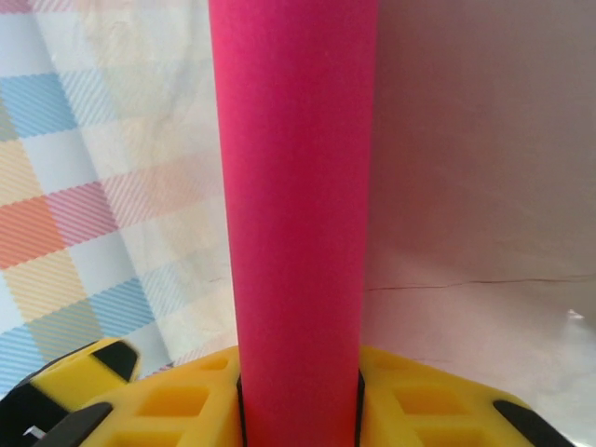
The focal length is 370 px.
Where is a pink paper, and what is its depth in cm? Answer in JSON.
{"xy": [294, 60], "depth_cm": 4.6}
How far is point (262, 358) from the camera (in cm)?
6.1
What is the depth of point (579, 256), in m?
0.079
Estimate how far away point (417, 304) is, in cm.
12.2
